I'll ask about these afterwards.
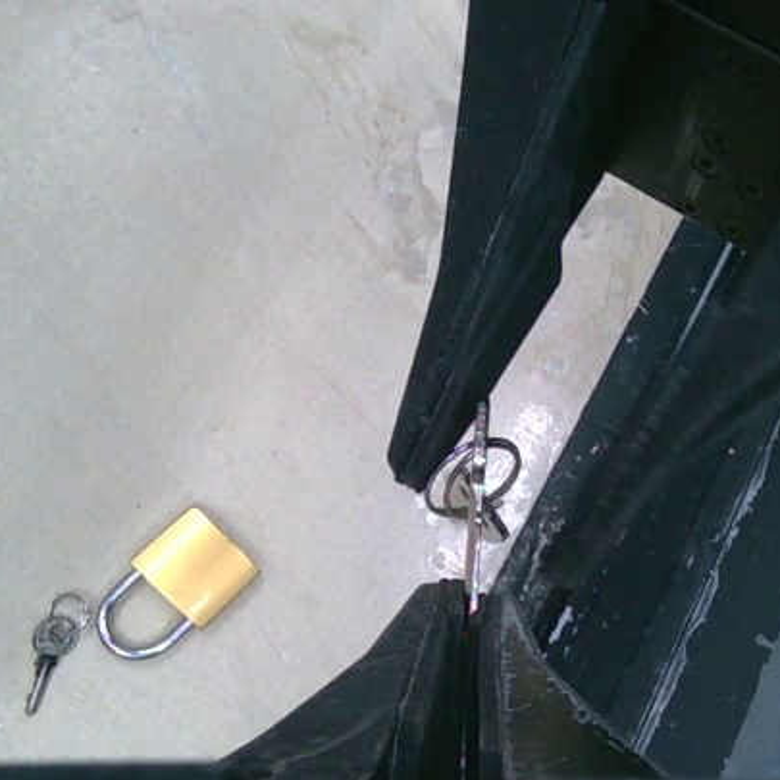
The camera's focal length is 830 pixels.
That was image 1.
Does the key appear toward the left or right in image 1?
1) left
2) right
1
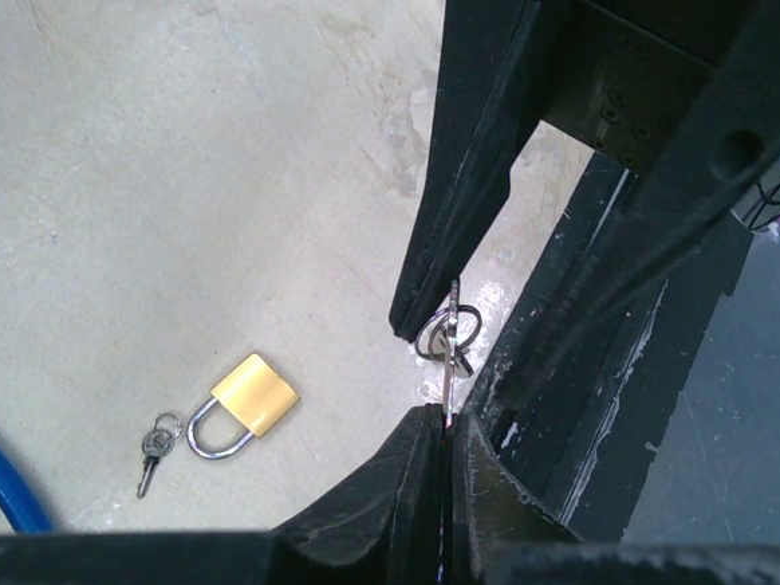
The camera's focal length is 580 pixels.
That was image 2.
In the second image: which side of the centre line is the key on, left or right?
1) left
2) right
1
